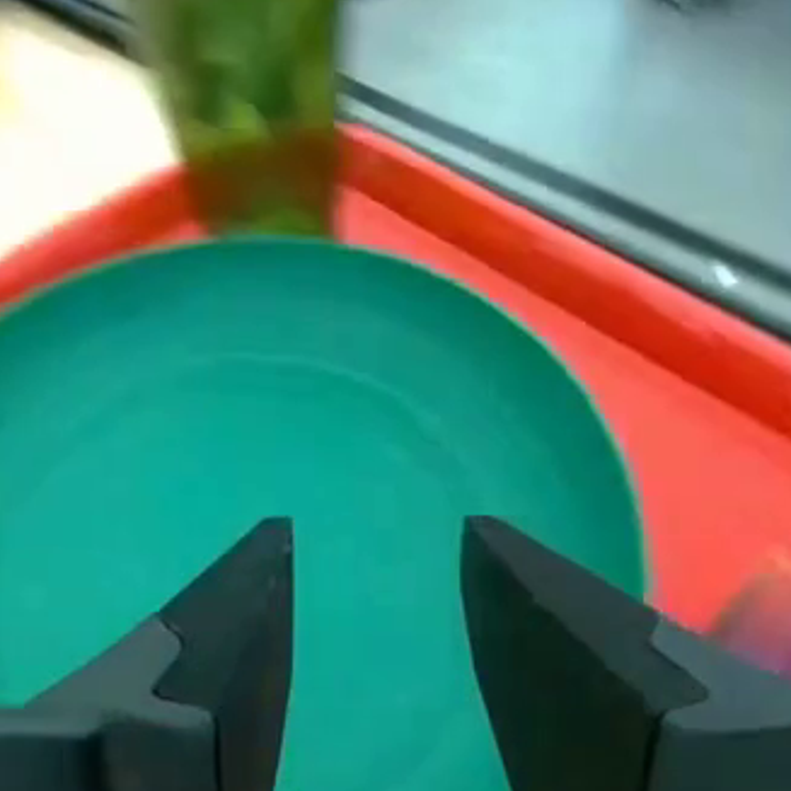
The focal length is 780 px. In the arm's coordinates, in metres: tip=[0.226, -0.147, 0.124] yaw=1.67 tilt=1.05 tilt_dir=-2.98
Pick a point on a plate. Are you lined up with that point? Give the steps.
Plate: pixel (223, 458)
Going straight down, the gripper lands at: (382, 776)
Error right in the image ≈ -0.050 m
Error up in the image ≈ 0.112 m
Image right, in the arm's axes = (cos(yaw), sin(yaw)) = (cos(1.67), sin(1.67)) = (-0.099, 0.995)
Image up, in the arm's axes = (-sin(yaw), cos(yaw)) = (-0.995, -0.099)
Move = error right × image right + error up × image up = -0.050 × (-0.099, 0.995) + 0.112 × (-0.995, -0.099) = (-0.106, -0.061) m
Target = tip + move = (0.226, -0.147) + (-0.106, -0.061) = (0.120, -0.208) m
Length of the move = √((-0.106)² + (-0.061)²) = 0.122 m
Lined up (within 0.02 m)? 0.122 ≥ 0.02, so no
